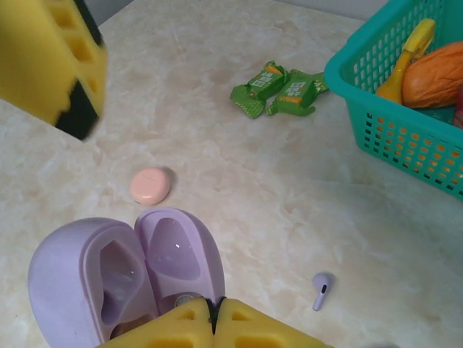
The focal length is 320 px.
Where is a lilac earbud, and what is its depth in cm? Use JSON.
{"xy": [321, 281], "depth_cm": 28.1}
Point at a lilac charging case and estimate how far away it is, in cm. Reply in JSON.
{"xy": [104, 277], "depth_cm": 8.1}
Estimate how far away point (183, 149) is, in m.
0.418
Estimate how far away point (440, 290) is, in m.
0.267
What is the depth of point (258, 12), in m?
0.548
